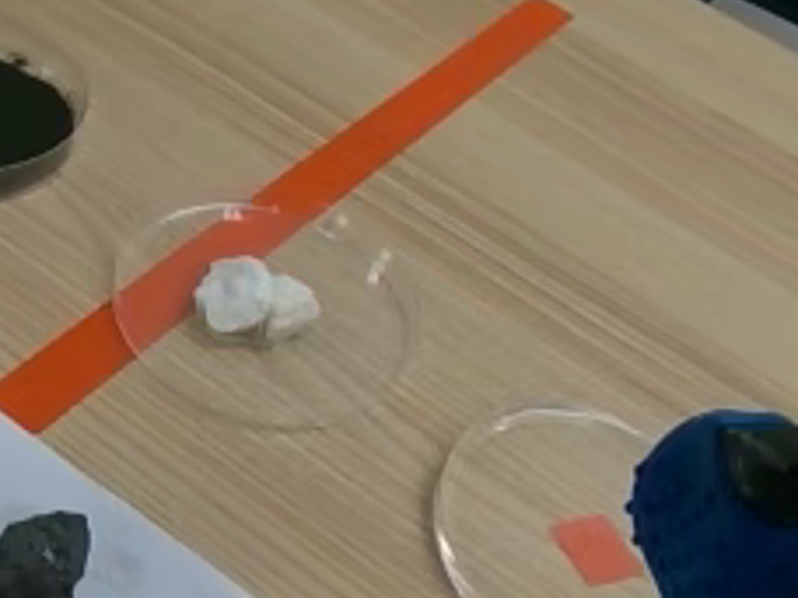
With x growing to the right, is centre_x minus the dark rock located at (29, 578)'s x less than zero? no
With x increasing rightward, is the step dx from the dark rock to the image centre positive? yes
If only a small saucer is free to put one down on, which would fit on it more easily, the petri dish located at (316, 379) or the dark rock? the dark rock
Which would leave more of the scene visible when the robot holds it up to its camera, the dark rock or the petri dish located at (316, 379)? the dark rock
